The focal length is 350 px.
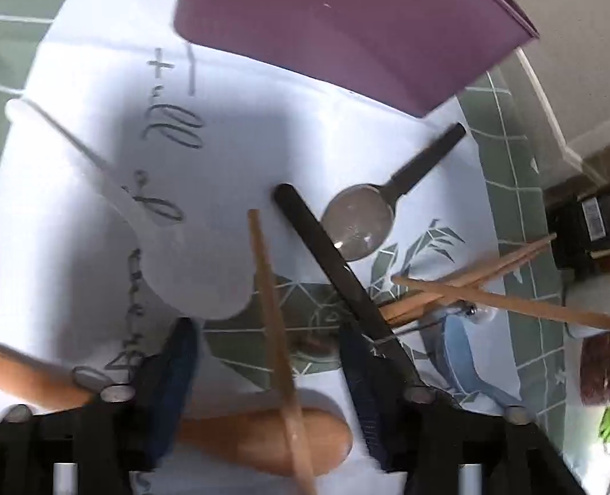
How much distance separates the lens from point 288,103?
0.567ft

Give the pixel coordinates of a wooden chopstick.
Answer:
(285, 384)

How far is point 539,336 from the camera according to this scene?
0.758ft

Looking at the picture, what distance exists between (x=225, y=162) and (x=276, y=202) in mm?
28

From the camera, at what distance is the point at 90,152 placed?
119 millimetres

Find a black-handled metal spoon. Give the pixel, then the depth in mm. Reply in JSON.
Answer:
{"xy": [374, 207], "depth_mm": 180}

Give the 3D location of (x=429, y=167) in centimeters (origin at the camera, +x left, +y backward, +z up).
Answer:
(-8.0, -21.1, 5.0)

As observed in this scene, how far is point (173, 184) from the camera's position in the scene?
13.4cm

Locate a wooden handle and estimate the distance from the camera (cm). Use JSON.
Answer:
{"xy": [265, 435], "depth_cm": 11.3}

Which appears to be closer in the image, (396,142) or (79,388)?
(79,388)

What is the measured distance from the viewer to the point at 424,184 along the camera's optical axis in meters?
0.207

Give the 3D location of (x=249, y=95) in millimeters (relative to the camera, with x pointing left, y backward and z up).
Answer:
(27, -162, 75)

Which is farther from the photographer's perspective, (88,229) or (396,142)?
(396,142)

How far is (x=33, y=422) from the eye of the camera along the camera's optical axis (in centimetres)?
5.6

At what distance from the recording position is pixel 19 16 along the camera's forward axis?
0.340 ft

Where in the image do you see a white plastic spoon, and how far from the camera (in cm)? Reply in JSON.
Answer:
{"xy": [179, 247], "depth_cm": 13.0}

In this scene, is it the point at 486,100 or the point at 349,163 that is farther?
the point at 486,100

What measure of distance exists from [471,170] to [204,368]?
22.4 cm

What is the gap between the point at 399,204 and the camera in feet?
0.627

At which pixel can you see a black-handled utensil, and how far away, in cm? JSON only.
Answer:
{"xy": [334, 258], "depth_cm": 15.6}

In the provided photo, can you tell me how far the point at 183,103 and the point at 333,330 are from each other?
123mm

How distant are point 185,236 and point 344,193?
82 mm
